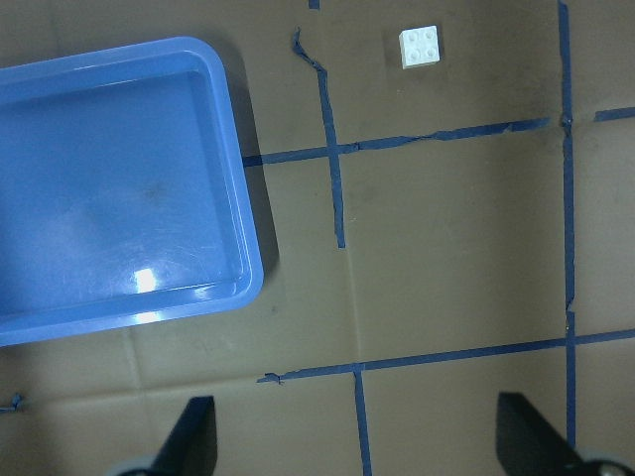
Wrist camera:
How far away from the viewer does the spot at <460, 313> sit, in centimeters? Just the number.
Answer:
50.2
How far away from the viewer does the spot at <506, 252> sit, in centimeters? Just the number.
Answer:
48.8
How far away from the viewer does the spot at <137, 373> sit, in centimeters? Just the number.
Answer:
51.6
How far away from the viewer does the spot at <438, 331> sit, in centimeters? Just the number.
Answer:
50.6
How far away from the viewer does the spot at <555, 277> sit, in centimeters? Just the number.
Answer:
49.4
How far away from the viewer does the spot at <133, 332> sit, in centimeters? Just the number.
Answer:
50.6
